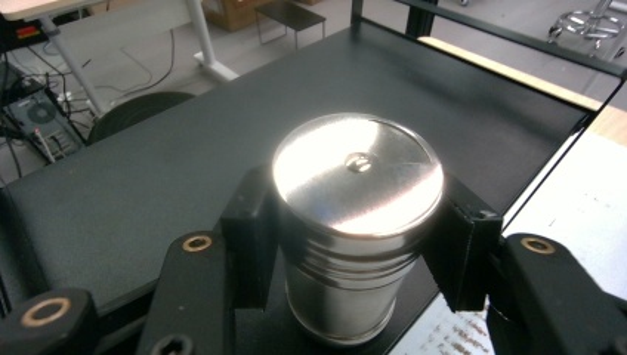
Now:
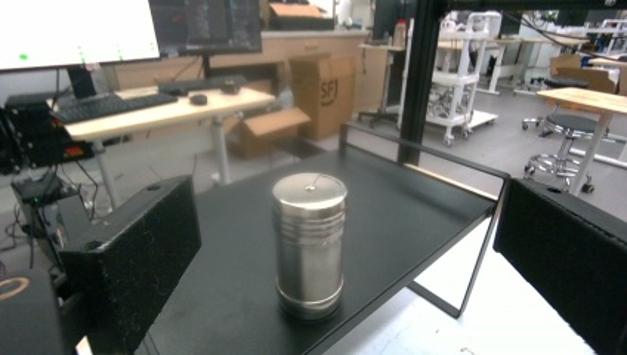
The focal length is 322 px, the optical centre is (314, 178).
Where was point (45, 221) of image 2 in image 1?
[16, 120]
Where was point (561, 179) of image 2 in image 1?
[589, 42]
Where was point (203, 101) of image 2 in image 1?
out of view
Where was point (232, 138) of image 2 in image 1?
[211, 5]
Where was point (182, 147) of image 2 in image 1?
[153, 21]
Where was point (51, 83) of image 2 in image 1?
out of view
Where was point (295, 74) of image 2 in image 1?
out of view
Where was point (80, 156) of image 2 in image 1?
[34, 38]
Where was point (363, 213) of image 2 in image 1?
hidden
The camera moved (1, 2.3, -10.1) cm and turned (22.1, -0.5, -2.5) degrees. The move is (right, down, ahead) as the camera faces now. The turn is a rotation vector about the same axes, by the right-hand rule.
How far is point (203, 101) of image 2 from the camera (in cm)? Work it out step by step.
In image 1: out of view, so can't triangulate
Depth ≈ 130.5 cm
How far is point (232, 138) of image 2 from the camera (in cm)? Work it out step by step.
In image 1: (211, 5)
Lens distortion: small
Without the rotation = (211, 5) rotated by (-22.1, 0.5, 2.5) degrees = (230, 140)
Parallax in x = 230 - 232 = -2 px, too small to triangulate
Depth ≈ 236.6 cm
